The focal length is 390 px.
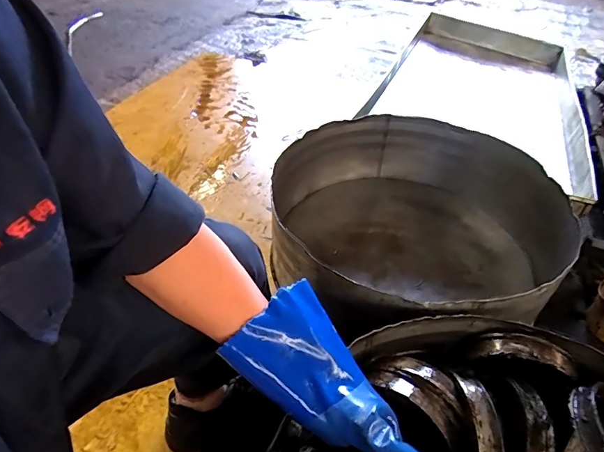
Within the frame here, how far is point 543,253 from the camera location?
809 mm

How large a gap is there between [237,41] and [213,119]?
937 millimetres

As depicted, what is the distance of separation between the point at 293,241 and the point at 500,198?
22.09 inches

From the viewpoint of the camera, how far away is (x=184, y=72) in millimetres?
2073

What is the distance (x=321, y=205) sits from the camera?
1.03m

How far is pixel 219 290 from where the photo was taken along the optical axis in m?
0.38

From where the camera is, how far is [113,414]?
0.79 meters

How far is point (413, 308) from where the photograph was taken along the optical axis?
0.53m

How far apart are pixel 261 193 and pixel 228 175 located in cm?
17.0

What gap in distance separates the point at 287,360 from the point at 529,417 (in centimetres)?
30.2

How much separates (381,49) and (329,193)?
1.73m

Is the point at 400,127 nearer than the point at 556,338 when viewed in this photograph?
No

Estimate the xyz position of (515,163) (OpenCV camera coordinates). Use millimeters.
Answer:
(485, -142, 860)

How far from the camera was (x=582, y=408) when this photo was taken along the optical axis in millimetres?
424

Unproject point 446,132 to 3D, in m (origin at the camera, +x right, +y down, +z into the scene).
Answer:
(0.364, -0.234, 0.966)

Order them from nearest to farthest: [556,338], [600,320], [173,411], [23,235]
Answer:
[23,235] < [556,338] < [173,411] < [600,320]

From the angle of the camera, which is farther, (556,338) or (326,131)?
(326,131)

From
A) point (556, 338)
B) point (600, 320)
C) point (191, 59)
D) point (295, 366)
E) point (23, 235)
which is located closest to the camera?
point (23, 235)

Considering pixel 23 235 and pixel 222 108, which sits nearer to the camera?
pixel 23 235

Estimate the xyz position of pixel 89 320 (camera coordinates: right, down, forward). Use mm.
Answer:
(-214, 96, 402)

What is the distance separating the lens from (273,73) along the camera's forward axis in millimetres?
2331

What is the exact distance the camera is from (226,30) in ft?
8.21

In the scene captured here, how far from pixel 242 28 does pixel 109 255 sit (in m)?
2.56
